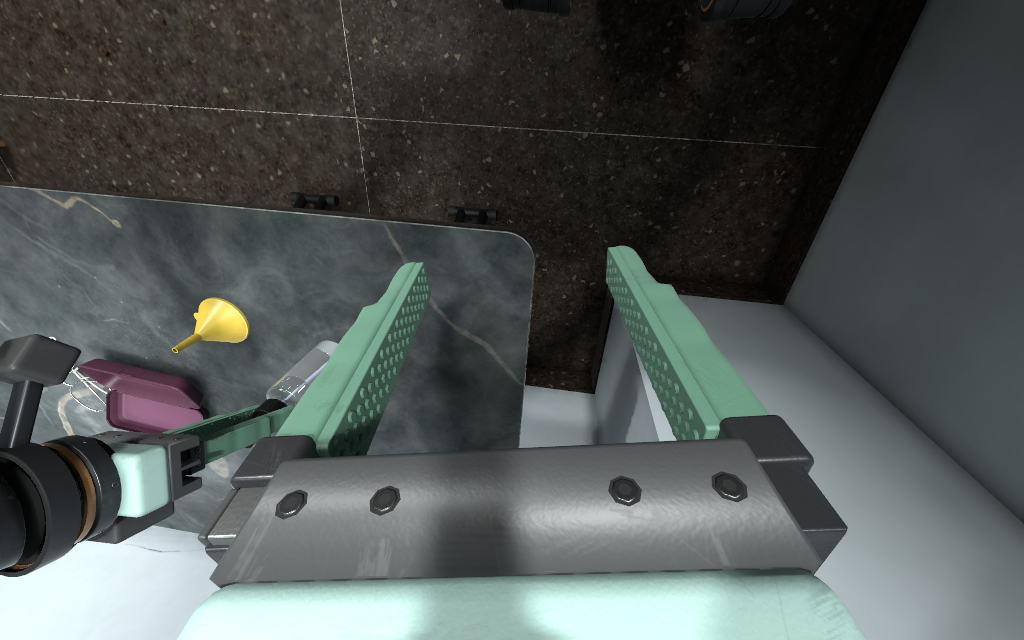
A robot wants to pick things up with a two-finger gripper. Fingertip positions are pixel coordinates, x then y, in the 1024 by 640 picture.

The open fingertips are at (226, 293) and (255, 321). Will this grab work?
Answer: No

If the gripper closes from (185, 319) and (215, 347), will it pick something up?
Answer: Yes

